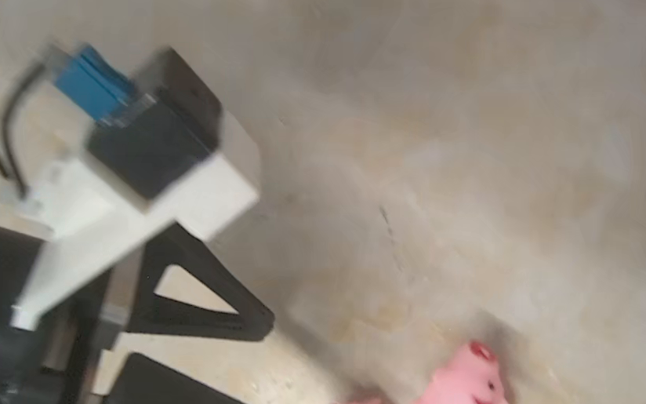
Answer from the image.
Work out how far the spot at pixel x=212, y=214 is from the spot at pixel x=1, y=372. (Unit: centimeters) 8.8 centimeters
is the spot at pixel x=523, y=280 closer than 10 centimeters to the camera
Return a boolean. false
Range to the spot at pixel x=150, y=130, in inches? 6.1 inches
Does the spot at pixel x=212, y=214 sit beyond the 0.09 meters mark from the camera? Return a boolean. true
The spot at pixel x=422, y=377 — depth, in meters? 0.254 meters
